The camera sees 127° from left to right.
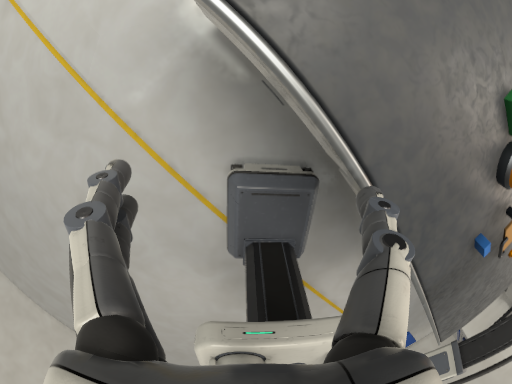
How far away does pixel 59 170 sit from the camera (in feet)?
4.164

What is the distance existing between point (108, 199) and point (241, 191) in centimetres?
103.6

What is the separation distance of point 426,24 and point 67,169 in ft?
6.339

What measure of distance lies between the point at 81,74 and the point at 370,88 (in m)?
1.523

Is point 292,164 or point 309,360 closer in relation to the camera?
point 309,360

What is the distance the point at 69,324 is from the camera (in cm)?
244.2

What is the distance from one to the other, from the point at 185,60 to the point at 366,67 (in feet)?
3.505

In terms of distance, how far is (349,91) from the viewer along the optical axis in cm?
27.2

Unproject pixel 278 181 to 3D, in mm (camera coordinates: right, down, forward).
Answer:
(112, -52, 1142)

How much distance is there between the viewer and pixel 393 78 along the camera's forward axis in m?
0.261

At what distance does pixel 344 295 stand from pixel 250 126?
1816 millimetres

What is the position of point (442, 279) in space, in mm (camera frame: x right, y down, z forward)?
(568, 266, 506)

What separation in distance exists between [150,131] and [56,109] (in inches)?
30.10

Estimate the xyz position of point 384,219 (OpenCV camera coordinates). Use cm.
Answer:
(5.9, 1.3, 9.4)

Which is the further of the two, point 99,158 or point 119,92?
point 99,158

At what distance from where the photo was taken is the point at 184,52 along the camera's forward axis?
1.012 meters

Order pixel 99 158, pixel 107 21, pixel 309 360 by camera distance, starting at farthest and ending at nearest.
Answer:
pixel 99 158, pixel 107 21, pixel 309 360

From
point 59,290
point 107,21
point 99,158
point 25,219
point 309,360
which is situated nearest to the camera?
point 309,360

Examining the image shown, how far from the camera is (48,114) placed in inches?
42.11

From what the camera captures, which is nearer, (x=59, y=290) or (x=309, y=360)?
(x=309, y=360)

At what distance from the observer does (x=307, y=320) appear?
0.578 m

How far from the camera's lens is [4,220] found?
1467 mm

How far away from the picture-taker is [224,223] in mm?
1521
